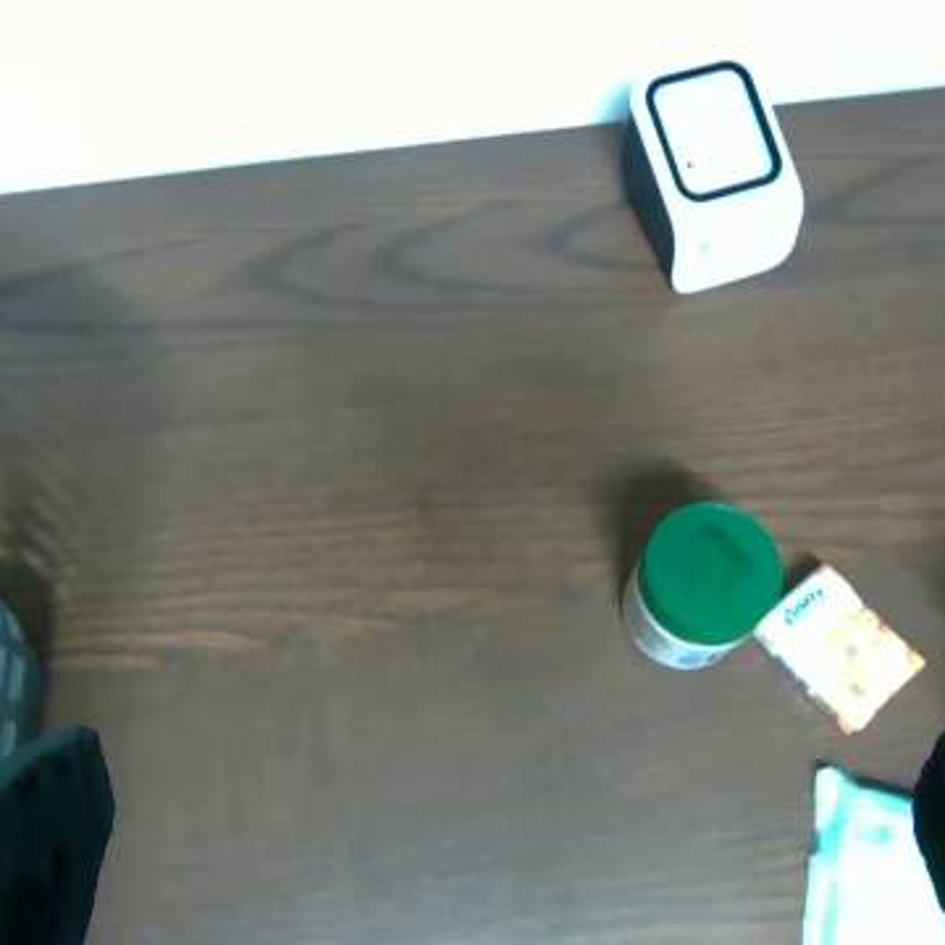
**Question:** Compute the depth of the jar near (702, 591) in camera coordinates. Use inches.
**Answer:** The depth is 16.0 inches.

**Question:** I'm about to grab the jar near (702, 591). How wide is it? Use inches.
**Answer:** Close to 2.5 inches.

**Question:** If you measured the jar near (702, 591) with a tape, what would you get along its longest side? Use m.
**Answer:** About 0.092 meters.

